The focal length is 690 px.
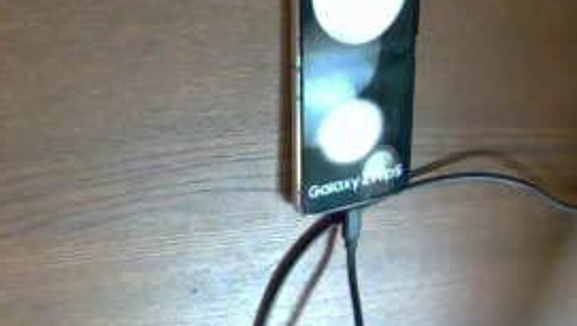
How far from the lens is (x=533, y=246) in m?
0.501

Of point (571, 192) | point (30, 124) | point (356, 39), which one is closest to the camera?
point (30, 124)

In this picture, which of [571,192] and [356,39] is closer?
[356,39]

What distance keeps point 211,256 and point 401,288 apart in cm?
13.9

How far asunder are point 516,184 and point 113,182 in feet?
0.872

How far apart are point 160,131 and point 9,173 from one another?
0.073 meters

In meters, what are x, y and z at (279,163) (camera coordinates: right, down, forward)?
(-0.006, 0.000, 0.366)

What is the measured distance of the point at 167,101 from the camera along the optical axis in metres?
0.320

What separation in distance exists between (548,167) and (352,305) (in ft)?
0.515

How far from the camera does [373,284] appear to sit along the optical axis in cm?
43.5

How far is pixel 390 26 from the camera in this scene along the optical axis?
0.362 m

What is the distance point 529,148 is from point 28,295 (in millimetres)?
314

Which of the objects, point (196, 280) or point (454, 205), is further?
point (454, 205)

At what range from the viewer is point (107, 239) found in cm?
32.8

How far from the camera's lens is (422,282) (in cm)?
45.6

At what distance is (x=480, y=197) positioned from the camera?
1.496ft

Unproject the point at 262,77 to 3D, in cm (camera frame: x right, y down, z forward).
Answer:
(-1.3, -4.2, 34.3)

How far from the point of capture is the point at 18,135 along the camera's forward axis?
28.6cm

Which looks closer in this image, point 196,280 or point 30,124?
point 30,124

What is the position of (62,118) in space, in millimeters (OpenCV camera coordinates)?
(-100, -20, 295)

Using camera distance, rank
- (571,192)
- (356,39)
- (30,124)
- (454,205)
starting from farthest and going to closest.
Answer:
(571,192), (454,205), (356,39), (30,124)

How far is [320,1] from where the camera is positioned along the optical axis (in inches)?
13.19

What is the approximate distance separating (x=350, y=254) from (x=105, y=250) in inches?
5.84
